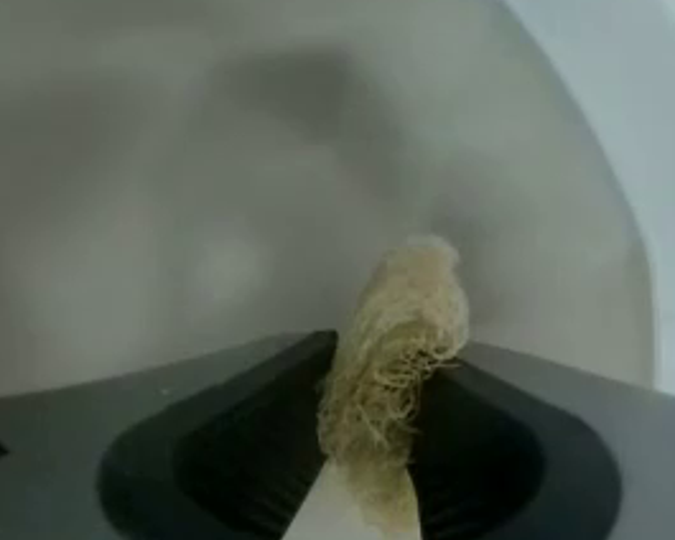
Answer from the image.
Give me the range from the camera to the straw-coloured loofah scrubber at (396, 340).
10 cm.
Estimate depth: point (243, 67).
17 cm.
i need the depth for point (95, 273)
15 cm.
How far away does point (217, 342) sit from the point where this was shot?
17 cm.
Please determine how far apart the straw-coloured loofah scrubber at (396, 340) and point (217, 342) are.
10 cm.
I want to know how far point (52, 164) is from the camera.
14 cm.
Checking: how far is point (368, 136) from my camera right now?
19 cm.
